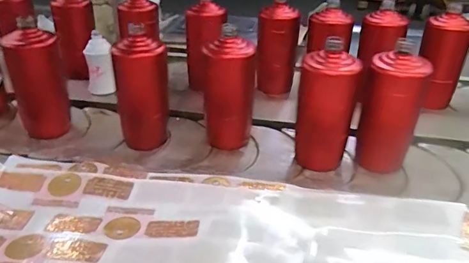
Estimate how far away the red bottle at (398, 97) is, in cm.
60.3
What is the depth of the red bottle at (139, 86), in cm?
64.3
